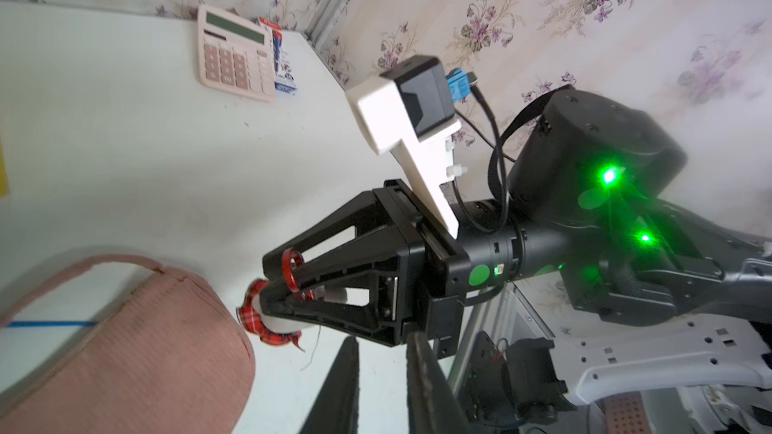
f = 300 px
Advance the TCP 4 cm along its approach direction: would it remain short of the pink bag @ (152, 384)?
Yes
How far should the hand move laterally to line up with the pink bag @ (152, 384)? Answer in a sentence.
The TCP must translate sideways to align with the pink bag @ (152, 384), by 18.5 cm to the left.
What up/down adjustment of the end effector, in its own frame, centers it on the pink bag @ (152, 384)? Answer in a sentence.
For the arm to point straight at the pink bag @ (152, 384), its up/down shift in the gripper's frame is 15.3 cm down.
